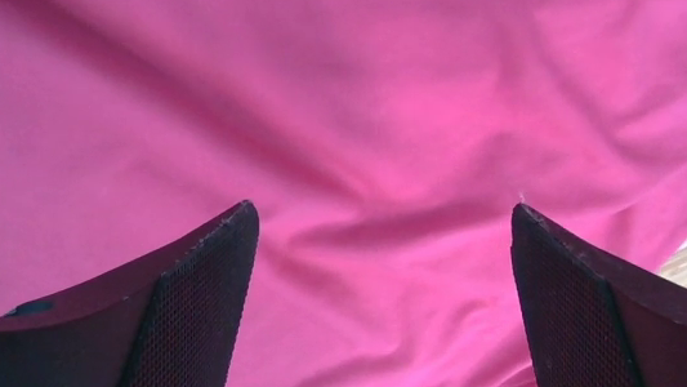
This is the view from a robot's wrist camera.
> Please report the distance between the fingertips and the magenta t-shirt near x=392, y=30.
~3.6 in
